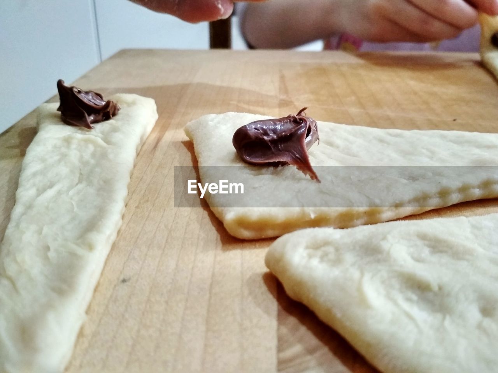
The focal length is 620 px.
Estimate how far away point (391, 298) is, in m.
0.185
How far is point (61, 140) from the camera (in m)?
0.262
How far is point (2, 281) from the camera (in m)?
0.192
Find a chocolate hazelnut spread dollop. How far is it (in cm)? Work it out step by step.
Location: (279, 142)
Opposite edges: (232, 142), (318, 140)
Apparent size = √((318 − 232)² + (142 − 140)²) = 86 px
Physical size ≈ 3.3 cm
Depth = focal length × physical size ÷ apparent size = 620 × 3.3 ÷ 86 = 23.8 cm
